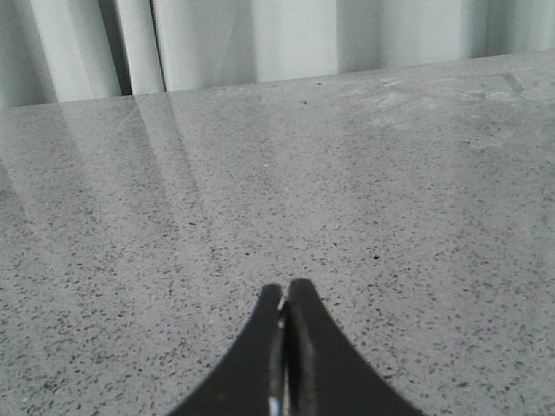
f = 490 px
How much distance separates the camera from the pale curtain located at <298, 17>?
61.1 cm
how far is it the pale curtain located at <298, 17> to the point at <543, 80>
29.3 cm
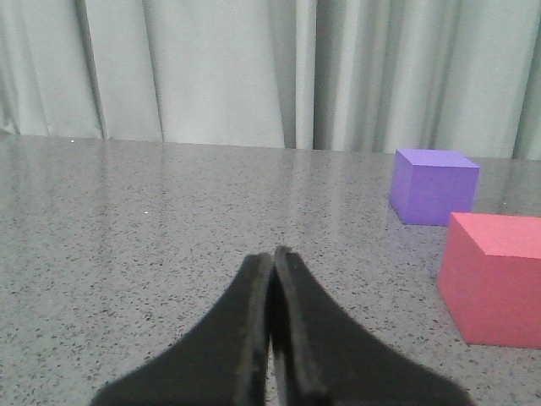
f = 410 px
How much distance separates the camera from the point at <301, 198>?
45.6 cm
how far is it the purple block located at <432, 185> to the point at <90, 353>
30.6 cm
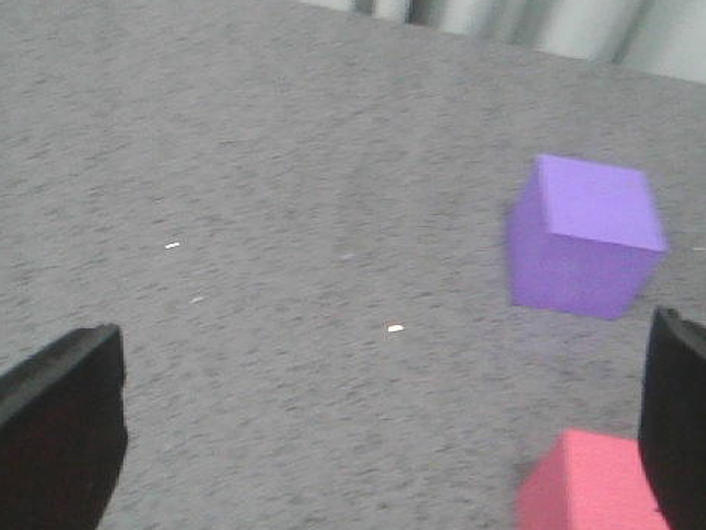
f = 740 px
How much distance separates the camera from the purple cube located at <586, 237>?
36.5 cm
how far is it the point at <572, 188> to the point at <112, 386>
32.8 cm
